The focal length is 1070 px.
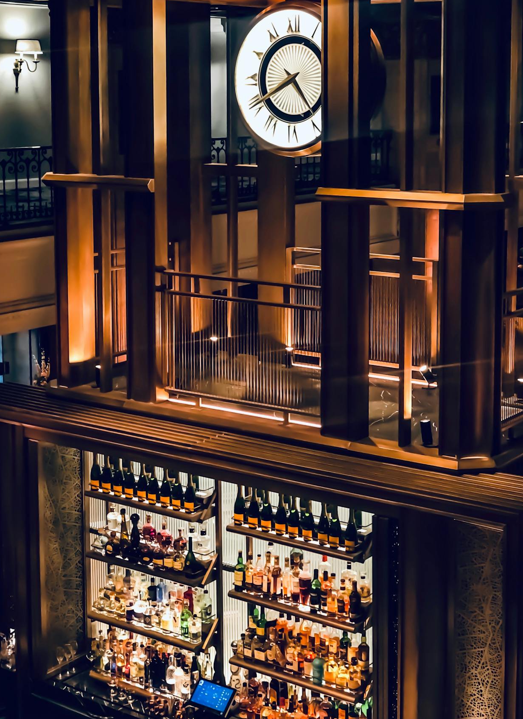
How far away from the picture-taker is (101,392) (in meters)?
6.58

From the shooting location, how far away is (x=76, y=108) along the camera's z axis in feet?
21.2

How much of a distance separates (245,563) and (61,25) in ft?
11.0

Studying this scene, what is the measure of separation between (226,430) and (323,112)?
1.82m

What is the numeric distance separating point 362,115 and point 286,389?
155cm

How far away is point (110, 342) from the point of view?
6.52 m

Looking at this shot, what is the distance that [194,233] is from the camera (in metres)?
7.53

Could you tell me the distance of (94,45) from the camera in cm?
626

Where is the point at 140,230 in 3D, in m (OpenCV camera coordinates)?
(-0.69, -0.74, 6.14)

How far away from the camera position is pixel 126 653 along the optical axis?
6753mm

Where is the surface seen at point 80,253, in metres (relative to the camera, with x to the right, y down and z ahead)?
(-1.11, -0.65, 6.58)

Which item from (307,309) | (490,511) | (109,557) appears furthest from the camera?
(109,557)

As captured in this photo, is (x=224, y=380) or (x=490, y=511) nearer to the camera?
(x=490, y=511)

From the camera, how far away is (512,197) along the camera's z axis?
16.4ft

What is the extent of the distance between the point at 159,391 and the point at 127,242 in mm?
893

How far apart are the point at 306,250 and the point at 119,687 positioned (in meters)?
2.99

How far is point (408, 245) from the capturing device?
17.1ft

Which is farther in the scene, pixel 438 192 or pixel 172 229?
pixel 172 229

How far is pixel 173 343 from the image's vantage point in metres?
6.27

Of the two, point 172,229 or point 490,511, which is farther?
point 172,229

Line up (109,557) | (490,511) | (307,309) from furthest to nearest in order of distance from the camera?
(109,557) → (307,309) → (490,511)

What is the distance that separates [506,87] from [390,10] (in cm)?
495

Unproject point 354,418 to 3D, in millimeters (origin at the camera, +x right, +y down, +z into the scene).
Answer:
(476, 302, 5462)
